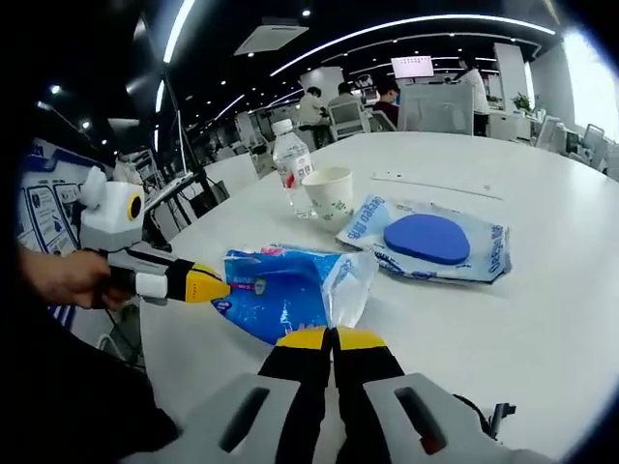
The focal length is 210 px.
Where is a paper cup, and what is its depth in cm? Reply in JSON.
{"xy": [327, 186], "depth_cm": 27.1}
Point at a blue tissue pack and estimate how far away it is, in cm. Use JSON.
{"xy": [288, 289], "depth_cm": 14.7}
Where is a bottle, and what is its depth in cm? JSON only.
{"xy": [291, 154], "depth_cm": 31.7}
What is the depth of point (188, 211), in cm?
154.8
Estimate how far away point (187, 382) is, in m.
0.149
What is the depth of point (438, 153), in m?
0.523
